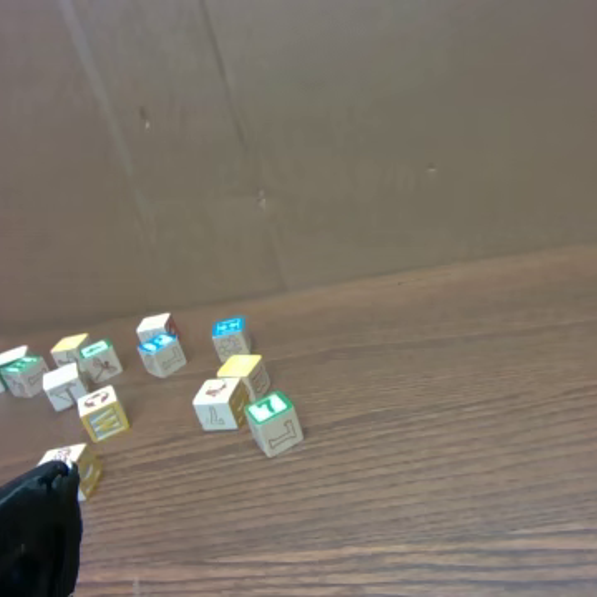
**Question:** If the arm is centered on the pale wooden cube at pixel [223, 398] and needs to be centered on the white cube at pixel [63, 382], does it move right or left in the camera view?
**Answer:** left

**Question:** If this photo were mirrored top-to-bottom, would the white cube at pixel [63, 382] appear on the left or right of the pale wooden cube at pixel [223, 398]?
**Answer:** left

